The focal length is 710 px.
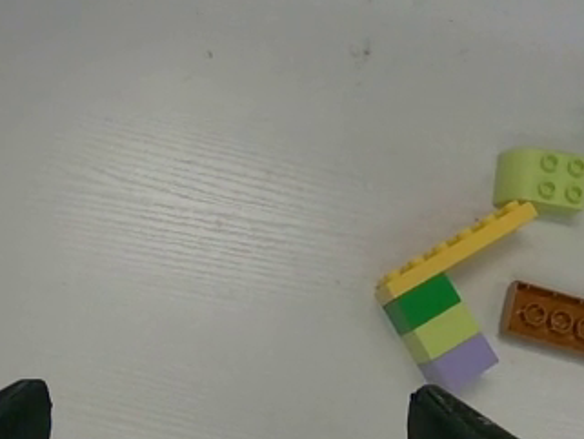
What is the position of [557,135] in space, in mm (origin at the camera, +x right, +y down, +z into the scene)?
(160, -49, 448)

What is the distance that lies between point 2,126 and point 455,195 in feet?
0.89

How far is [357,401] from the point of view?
1.293ft

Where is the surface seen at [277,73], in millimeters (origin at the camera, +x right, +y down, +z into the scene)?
(-9, -86, 443)

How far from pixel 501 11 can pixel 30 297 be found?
0.33m

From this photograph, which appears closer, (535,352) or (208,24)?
(535,352)

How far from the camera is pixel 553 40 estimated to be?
0.47m

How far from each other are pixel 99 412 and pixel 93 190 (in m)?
0.13

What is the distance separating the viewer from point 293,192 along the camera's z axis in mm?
424

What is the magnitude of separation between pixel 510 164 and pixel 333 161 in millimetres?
102

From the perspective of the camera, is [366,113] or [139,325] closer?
[139,325]

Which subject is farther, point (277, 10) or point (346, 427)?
point (277, 10)

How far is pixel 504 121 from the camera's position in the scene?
17.63 inches

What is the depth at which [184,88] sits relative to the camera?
435 millimetres

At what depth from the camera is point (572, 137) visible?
44.9 cm

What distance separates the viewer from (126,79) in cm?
43.3

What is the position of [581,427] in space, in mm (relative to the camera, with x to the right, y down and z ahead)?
(165, 118, 402)

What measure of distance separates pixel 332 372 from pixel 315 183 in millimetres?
111

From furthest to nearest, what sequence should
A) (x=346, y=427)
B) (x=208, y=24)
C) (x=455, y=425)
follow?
1. (x=208, y=24)
2. (x=346, y=427)
3. (x=455, y=425)

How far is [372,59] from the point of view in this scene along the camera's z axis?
17.75 inches

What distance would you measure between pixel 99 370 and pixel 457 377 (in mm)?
196

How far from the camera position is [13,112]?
1.384ft

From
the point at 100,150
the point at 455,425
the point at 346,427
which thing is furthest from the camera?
the point at 100,150
